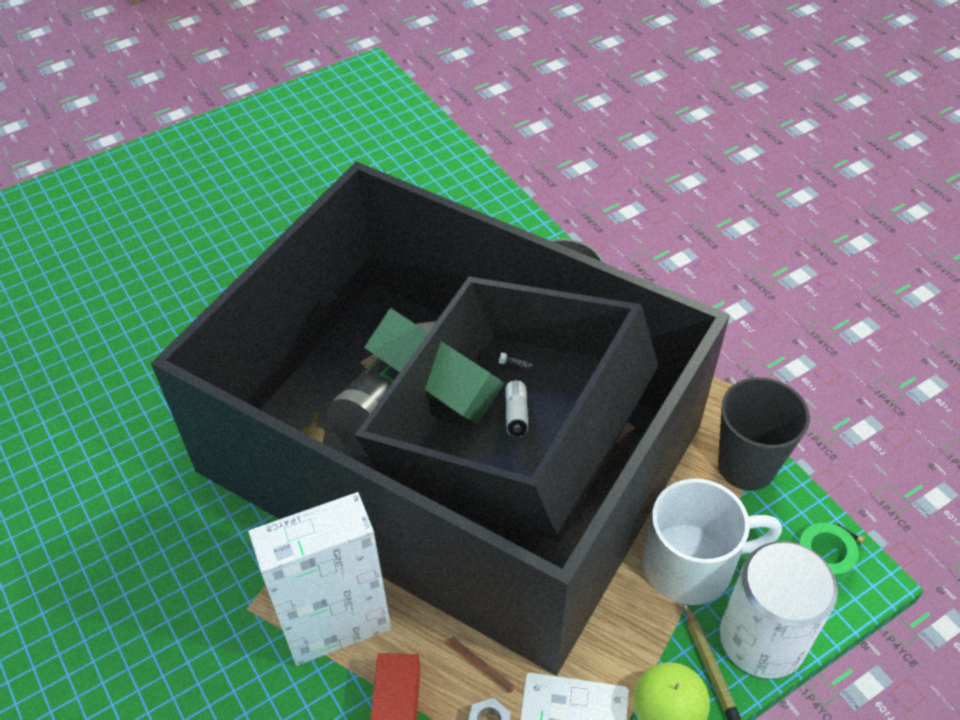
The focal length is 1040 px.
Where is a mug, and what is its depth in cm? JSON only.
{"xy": [699, 534], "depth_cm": 96.3}
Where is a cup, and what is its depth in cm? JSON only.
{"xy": [761, 423], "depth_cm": 100.2}
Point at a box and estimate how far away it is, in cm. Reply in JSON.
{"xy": [323, 577], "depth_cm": 79.9}
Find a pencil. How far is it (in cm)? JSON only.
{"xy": [712, 667], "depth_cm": 87.7}
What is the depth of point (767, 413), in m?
0.990
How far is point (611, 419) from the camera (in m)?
0.852
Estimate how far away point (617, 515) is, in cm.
82.0
